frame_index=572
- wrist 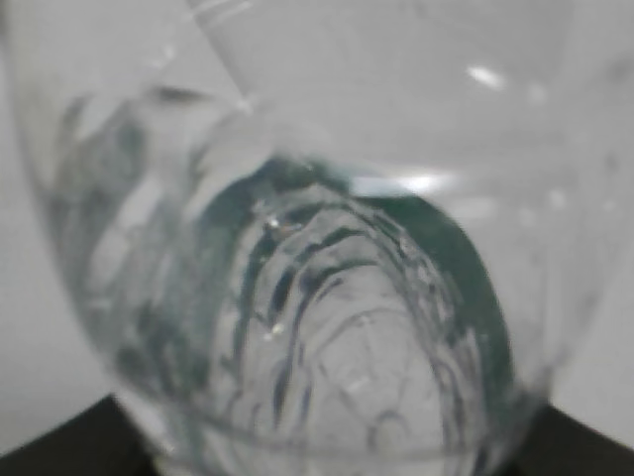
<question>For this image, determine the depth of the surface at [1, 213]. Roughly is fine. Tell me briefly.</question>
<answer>That's 9 inches.</answer>
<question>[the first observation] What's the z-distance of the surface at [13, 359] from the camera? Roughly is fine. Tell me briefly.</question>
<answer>Roughly 8 inches.</answer>
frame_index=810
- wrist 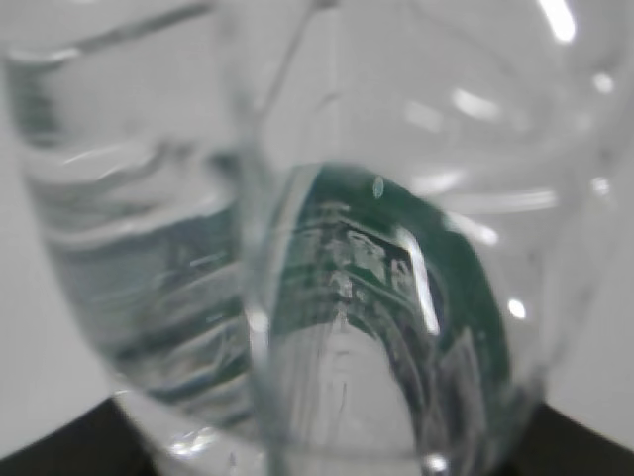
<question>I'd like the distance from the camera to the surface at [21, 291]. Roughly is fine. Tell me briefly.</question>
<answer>Maybe 10 inches.</answer>
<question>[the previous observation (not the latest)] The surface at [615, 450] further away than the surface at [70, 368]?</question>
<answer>No</answer>
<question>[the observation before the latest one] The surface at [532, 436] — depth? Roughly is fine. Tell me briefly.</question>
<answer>It's roughly 3 inches from the lens.</answer>
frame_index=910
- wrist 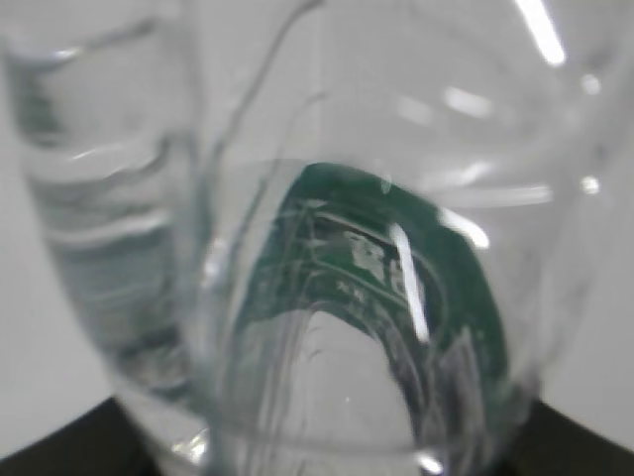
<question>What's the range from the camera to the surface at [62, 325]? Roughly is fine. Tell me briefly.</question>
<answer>Approximately 12 inches.</answer>
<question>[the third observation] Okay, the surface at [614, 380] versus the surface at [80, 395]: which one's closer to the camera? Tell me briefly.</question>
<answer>The surface at [614, 380] is nearer.</answer>
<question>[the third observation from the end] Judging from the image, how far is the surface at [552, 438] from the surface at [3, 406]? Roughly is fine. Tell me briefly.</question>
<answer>8 inches</answer>
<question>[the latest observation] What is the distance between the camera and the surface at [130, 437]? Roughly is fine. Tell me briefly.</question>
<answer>Around 3 inches.</answer>
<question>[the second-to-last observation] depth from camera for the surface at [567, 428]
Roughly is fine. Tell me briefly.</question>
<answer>It's about 3 inches away.</answer>
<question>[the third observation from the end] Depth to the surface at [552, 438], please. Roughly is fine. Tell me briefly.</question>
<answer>Roughly 3 inches from the viewpoint.</answer>
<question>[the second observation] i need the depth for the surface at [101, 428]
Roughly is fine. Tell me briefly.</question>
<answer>The surface at [101, 428] sits about 3 inches away.</answer>
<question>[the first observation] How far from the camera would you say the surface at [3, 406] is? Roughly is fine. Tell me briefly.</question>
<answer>7 inches, roughly.</answer>
